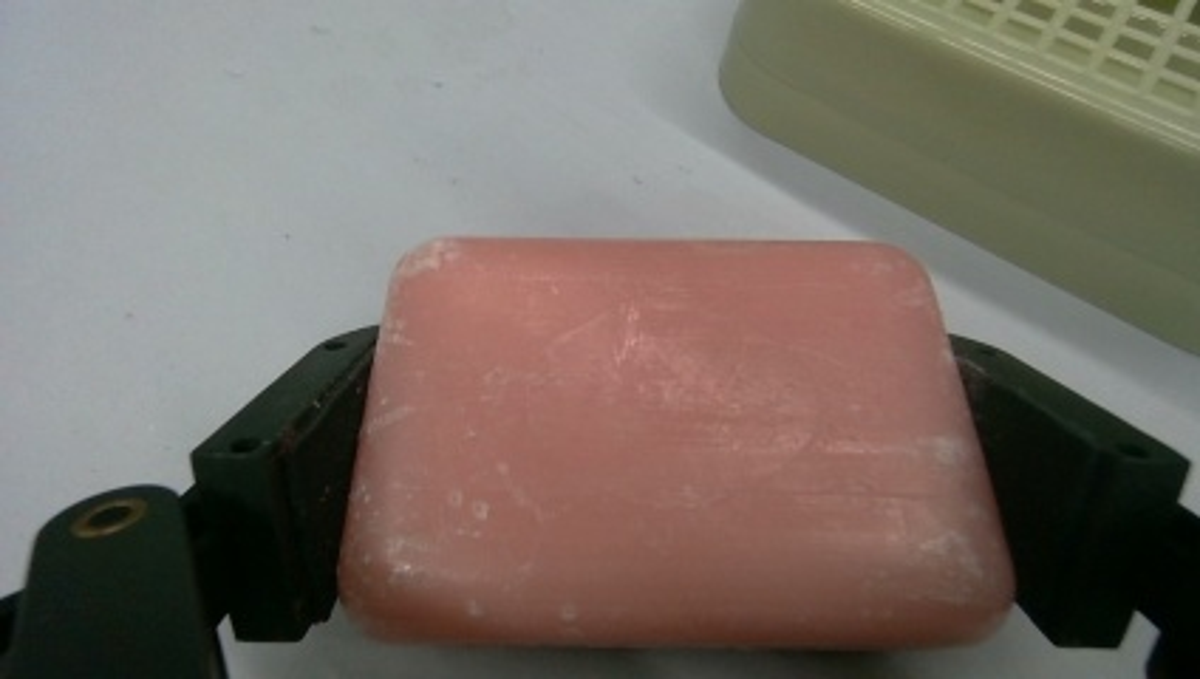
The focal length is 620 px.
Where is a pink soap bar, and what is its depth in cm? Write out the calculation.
Pixel: (672, 468)
Edges: (365, 439), (979, 446)
Apparent span = √((979 − 365)² + (446 − 439)²) = 614 px
True span ≈ 7.2 cm
Distance = focal length × true span ÷ apparent span = 620 × 7.2 ÷ 614 = 7.3 cm
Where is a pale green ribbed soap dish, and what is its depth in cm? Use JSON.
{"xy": [1006, 108], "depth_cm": 10.0}
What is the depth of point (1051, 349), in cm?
11.0
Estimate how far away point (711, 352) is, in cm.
7.6
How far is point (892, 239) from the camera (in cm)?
12.1
